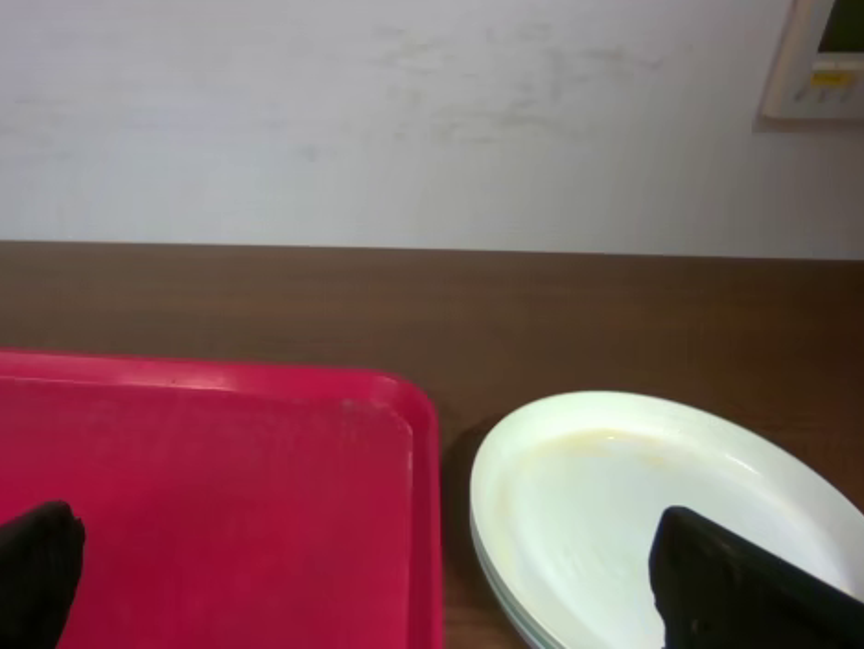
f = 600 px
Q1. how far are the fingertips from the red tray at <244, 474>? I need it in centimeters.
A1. Roughly 26.2cm

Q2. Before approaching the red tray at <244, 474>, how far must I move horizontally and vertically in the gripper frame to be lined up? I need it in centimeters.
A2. Left by 6.9cm; down by 15.3cm

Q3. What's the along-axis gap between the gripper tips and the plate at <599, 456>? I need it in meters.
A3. Roughly 0.205m

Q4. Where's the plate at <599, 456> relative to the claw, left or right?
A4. Right

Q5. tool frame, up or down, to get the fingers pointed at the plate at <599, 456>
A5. Down

